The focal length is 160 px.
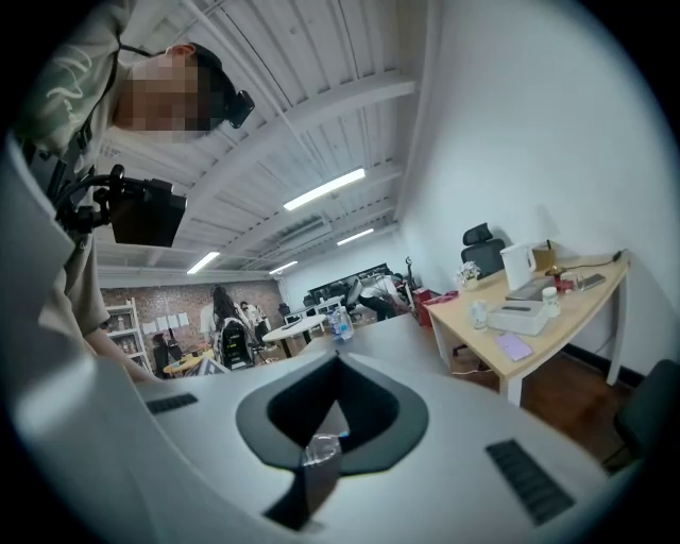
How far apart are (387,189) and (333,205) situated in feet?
4.964

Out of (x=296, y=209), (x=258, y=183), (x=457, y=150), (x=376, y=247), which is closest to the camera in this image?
(x=457, y=150)

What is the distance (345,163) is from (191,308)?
4914mm

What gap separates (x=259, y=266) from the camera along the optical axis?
15.290ft

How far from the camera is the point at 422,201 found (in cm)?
263.6

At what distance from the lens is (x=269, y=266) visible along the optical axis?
4847mm

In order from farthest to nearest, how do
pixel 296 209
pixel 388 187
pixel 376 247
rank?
pixel 376 247 > pixel 388 187 > pixel 296 209

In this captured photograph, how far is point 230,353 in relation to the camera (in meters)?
1.189

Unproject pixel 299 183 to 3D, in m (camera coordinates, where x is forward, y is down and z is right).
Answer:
(2.581, -1.536, -0.720)

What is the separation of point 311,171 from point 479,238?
2.537 meters

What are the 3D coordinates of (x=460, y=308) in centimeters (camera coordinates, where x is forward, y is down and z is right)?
(77.8, 21.9, 68.8)

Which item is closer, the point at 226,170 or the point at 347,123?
the point at 226,170

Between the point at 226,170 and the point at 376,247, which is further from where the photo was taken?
the point at 376,247

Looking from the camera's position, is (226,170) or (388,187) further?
(388,187)

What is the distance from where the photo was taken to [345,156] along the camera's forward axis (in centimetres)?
233.0

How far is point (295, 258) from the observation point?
16.380ft

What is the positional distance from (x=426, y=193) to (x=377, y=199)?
2.077m

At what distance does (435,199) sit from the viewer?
215.6cm

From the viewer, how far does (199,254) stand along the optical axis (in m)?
3.275

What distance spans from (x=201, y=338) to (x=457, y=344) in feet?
17.068

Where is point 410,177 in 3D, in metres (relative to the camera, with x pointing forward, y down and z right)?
(2.650, -1.750, 1.337)

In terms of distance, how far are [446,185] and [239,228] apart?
3.917m

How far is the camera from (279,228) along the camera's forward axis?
10.598ft
